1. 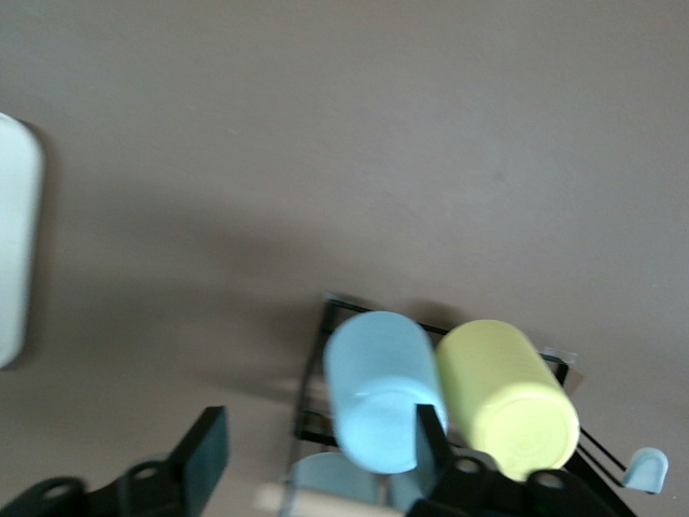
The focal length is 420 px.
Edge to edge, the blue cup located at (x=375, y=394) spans 6.2 cm.
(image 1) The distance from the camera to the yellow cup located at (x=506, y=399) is 22.0 cm.
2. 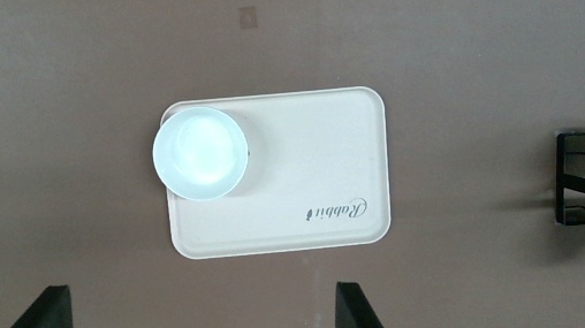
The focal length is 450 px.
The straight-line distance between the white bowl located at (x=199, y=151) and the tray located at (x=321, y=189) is 17.8 cm.
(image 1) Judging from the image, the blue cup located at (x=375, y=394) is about 10.0 cm long.
